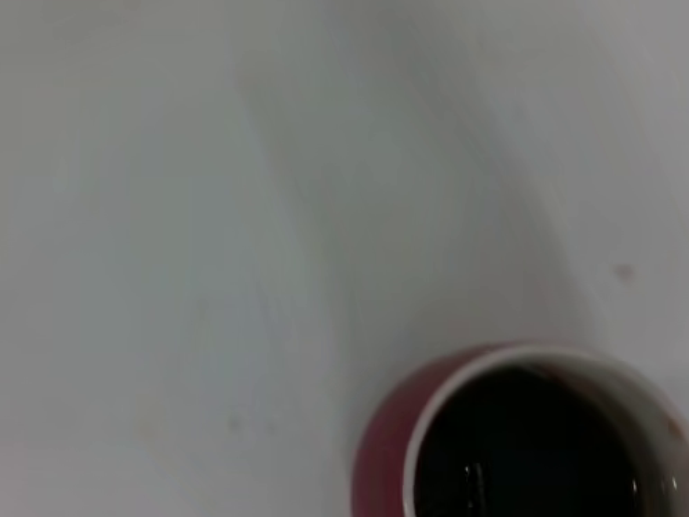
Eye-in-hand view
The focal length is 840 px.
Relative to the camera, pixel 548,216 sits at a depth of 32 cm.
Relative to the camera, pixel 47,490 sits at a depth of 28 cm.
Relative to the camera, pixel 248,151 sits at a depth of 31 cm.
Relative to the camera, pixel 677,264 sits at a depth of 32 cm.
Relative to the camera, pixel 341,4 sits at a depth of 33 cm.
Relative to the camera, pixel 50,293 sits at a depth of 29 cm.
